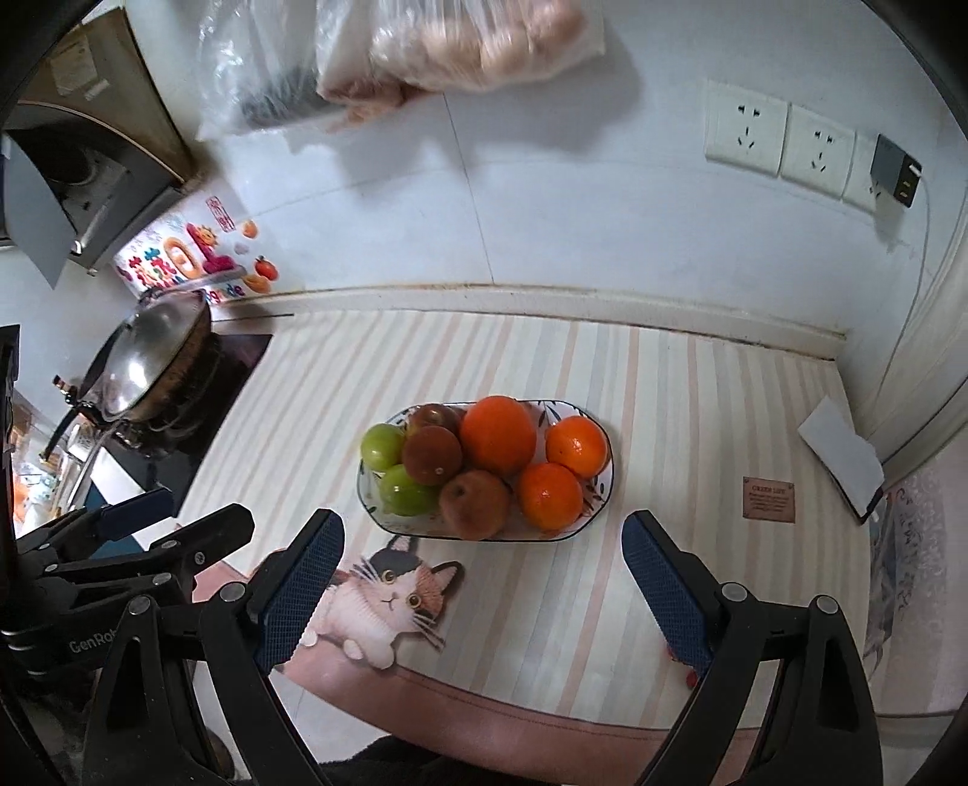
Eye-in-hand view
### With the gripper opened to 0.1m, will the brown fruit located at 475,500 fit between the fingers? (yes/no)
yes

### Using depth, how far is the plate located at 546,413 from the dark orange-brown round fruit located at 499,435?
0.088m

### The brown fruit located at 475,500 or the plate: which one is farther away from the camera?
the plate

